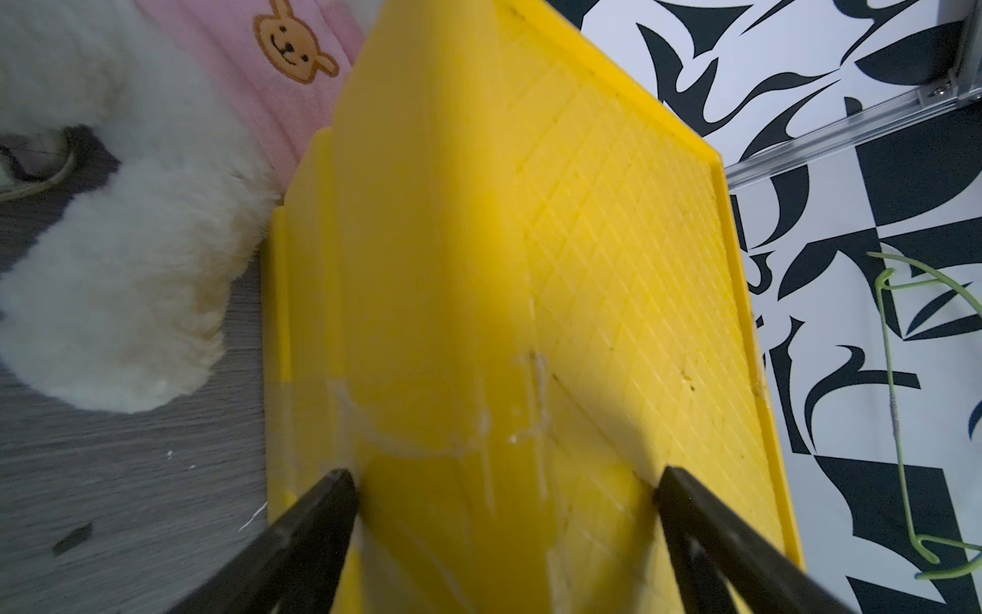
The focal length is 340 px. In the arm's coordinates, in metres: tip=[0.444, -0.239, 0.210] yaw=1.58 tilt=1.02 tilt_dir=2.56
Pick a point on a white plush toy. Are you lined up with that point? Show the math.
White plush toy: at (114, 297)
Going straight down, the gripper lands at: (500, 489)
Error right in the image ≈ -0.097 m
Error up in the image ≈ 0.059 m
Image right, in the arm's axes = (cos(yaw), sin(yaw)) = (cos(1.58), sin(1.58)) = (-0.009, 1.000)
Image up, in the arm's axes = (-sin(yaw), cos(yaw)) = (-1.000, -0.009)
Move = error right × image right + error up × image up = -0.097 × (-0.009, 1.000) + 0.059 × (-1.000, -0.009) = (-0.058, -0.098) m
Goal = tip + move = (0.444, -0.239) + (-0.058, -0.098) = (0.386, -0.337) m
Length of the move = √((-0.058)² + (-0.098)²) = 0.114 m
Lined up (within 0.02 m)? 0.114 ≥ 0.02, so no
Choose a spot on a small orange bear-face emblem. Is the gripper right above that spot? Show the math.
Small orange bear-face emblem: at (288, 41)
Going straight down, the gripper lands at: (500, 489)
Error right in the image ≈ -0.065 m
Error up in the image ≈ 0.191 m
Image right, in the arm's axes = (cos(yaw), sin(yaw)) = (cos(1.58), sin(1.58)) = (-0.009, 1.000)
Image up, in the arm's axes = (-sin(yaw), cos(yaw)) = (-1.000, -0.009)
Move = error right × image right + error up × image up = -0.065 × (-0.009, 1.000) + 0.191 × (-1.000, -0.009) = (-0.190, -0.067) m
Goal = tip + move = (0.444, -0.239) + (-0.190, -0.067) = (0.254, -0.306) m
Length of the move = √((-0.190)² + (-0.067)²) = 0.201 m
Lined up (within 0.02 m)? 0.201 ≥ 0.02, so no
